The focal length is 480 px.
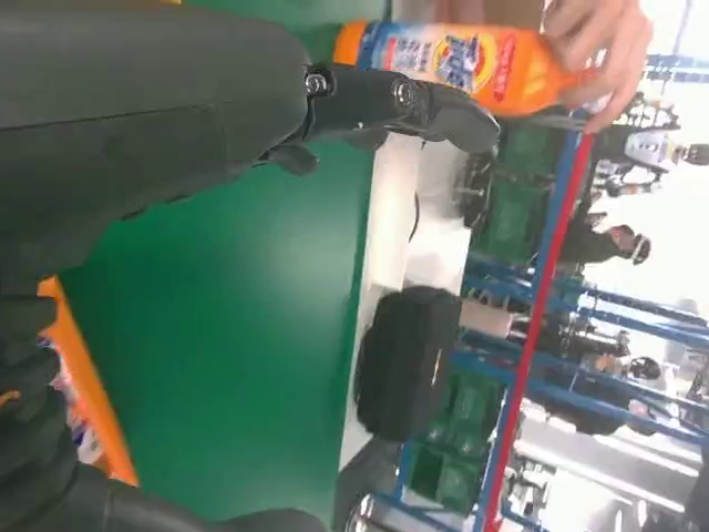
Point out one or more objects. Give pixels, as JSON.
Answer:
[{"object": "bottle", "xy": [444, 54]}]

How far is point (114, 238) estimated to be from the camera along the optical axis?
1.256 feet

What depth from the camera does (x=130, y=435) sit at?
44.7 centimetres

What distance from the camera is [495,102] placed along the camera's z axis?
1.559ft

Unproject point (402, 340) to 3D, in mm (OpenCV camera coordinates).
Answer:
(84, 130, 821)

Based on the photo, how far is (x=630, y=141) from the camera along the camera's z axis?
8.719ft

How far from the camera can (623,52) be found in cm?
41.4

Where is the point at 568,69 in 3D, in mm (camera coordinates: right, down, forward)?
(205, -189, 440)

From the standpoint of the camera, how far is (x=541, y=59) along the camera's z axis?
0.449 m

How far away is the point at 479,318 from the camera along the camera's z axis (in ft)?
3.536

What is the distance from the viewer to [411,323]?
0.818 m
